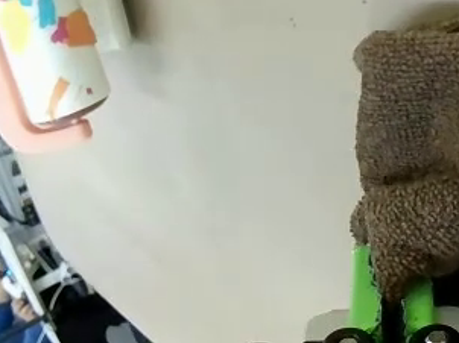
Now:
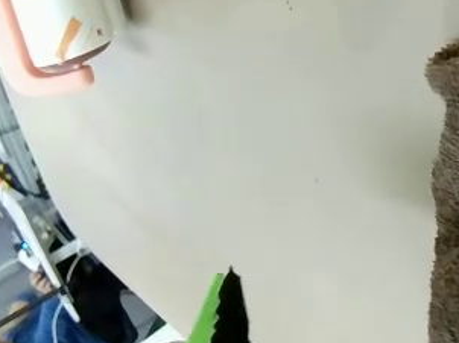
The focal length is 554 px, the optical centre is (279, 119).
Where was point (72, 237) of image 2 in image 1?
[55, 265]
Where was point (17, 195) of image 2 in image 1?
[2, 221]
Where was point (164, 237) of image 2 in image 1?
[160, 257]
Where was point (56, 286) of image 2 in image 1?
[40, 313]
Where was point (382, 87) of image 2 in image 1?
hidden
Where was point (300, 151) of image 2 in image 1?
[302, 165]
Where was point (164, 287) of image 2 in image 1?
[157, 308]
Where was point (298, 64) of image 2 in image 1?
[303, 83]
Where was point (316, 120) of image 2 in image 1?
[319, 136]
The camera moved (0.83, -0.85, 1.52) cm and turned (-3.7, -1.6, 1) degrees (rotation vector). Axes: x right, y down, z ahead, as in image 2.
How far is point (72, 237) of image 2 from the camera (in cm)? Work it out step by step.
Same point in image 1: (55, 265)
Lens distortion: too large to triangulate
Depth by eye ≈ 215.8 cm
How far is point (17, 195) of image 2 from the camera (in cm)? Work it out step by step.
Same point in image 1: (2, 221)
Lens distortion: too large to triangulate
Depth by eye ≈ 200.6 cm
